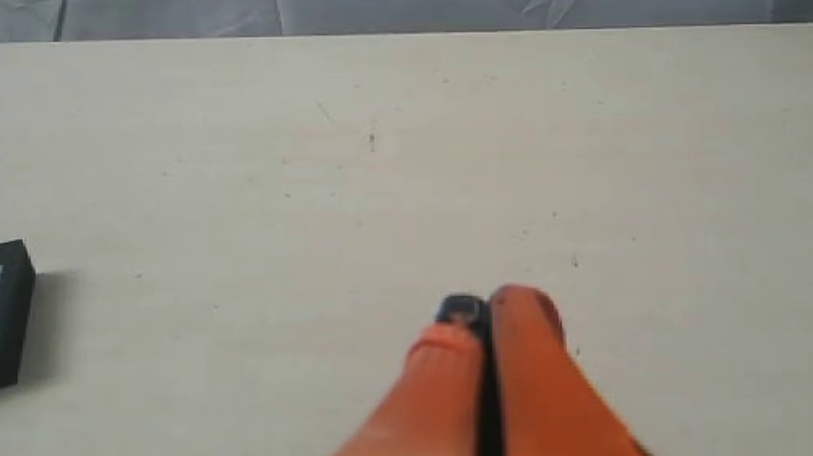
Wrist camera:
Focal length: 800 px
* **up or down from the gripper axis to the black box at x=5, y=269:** down
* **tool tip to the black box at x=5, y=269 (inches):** 14.4
